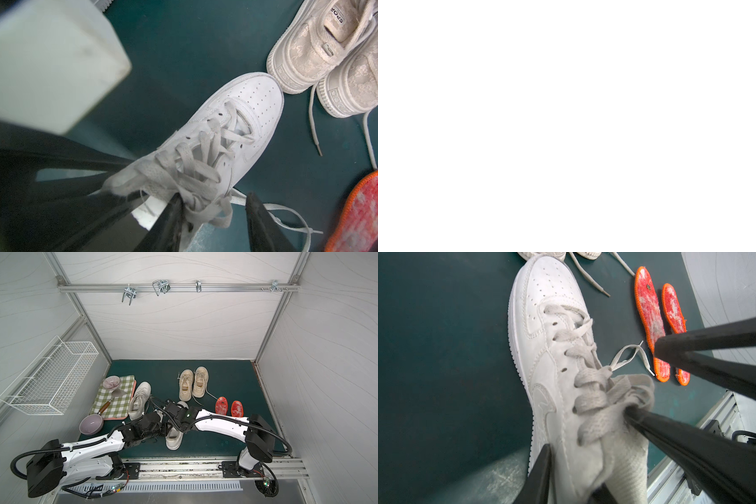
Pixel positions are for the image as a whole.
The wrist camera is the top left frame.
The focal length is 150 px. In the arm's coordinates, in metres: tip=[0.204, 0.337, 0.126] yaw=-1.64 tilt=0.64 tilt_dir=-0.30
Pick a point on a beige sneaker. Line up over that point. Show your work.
Beige sneaker: at (301, 62)
Going straight down, the gripper lands at: (196, 170)
Gap right in the image ≈ 0.127 m
Gap up in the image ≈ 0.131 m
Image right, in the arm's axes = (cos(yaw), sin(yaw)) = (cos(-1.64), sin(-1.64)) = (-0.069, -0.998)
Image up, in the arm's axes = (-sin(yaw), cos(yaw)) = (0.998, -0.069)
Move = gap right * image right + gap up * image up = 0.127 * (-0.069, -0.998) + 0.131 * (0.998, -0.069) = (0.122, -0.136) m
Target = tip + move = (0.204, 0.337) + (0.122, -0.136) = (0.326, 0.201) m
Length of the move = sqrt(0.122^2 + (-0.136)^2) = 0.183 m
Already lined up (within 0.02 m)? 0.183 >= 0.02, so no
